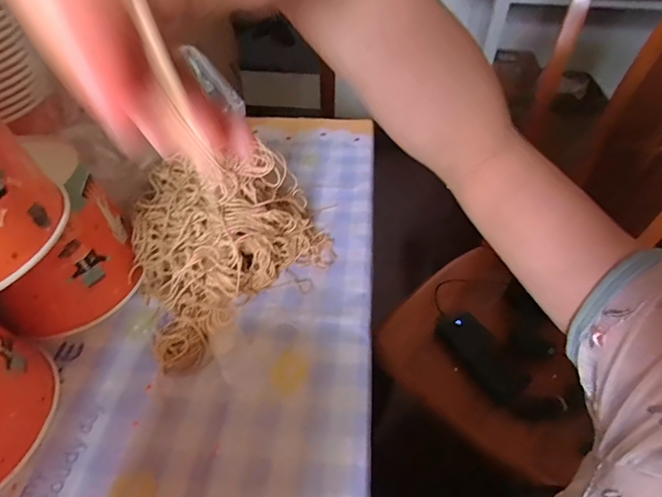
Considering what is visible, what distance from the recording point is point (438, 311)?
2.480 feet

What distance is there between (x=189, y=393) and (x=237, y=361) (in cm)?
4.8

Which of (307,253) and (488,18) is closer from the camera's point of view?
(307,253)

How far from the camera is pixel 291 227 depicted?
46.1cm

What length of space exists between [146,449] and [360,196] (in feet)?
1.182

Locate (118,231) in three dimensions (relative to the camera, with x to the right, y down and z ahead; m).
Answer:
(-0.213, -0.017, 0.414)

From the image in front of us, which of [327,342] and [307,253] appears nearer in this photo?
[327,342]

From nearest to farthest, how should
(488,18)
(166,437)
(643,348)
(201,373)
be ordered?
1. (643,348)
2. (166,437)
3. (201,373)
4. (488,18)

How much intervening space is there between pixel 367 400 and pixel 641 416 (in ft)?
0.722

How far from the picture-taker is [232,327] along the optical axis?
39.7 cm

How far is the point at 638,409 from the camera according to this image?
0.169 m

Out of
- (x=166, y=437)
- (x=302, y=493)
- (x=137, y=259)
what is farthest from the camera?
(x=137, y=259)

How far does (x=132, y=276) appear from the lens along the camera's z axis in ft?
1.402

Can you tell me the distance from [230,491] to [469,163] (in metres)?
0.282

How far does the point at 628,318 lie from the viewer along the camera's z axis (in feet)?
0.564

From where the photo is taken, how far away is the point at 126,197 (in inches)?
18.18

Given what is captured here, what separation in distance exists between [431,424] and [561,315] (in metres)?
0.507

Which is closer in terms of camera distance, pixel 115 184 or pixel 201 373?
pixel 201 373

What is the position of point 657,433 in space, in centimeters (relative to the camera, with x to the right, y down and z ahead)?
(12.6, 7.1, 15.9)

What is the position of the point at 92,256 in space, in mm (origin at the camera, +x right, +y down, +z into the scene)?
(-225, 7, 389)

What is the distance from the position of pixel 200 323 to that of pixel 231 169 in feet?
0.536

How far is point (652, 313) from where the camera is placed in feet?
0.545

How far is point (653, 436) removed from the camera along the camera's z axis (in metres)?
0.160
